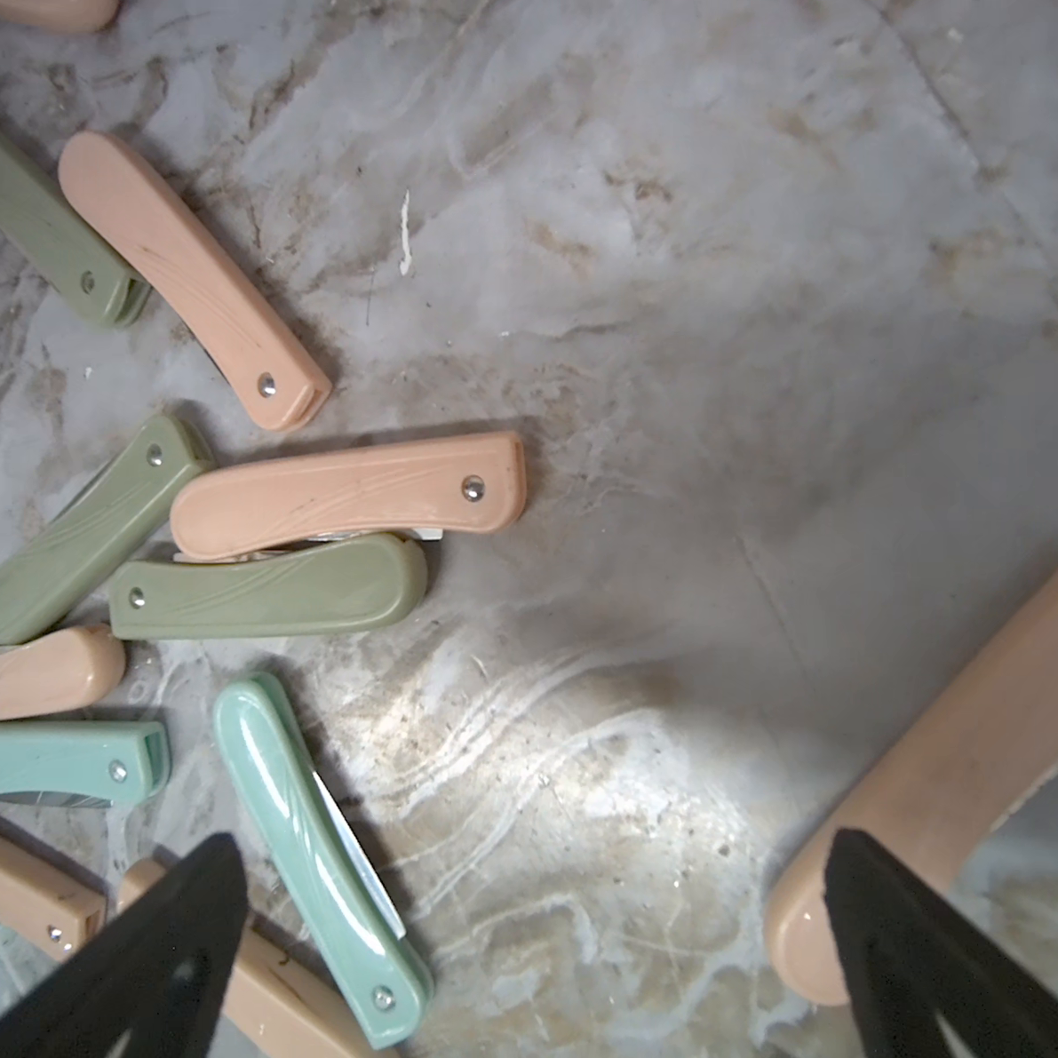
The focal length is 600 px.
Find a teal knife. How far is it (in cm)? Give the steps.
Pixel: (318, 851)
Endpoints: (283, 879), (356, 842)
Size in the image = sqrt((356 - 283)**2 + (879 - 842)**2) = 82 px
Real size ~ 2.1 cm
Depth = focal length * real size / size in the image = 600 * 2.1 / 82 = 15.4 cm
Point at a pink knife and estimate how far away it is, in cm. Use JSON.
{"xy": [991, 760], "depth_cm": 11.2}
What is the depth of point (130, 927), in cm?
7.3
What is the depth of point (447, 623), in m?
0.151
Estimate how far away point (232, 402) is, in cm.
16.6
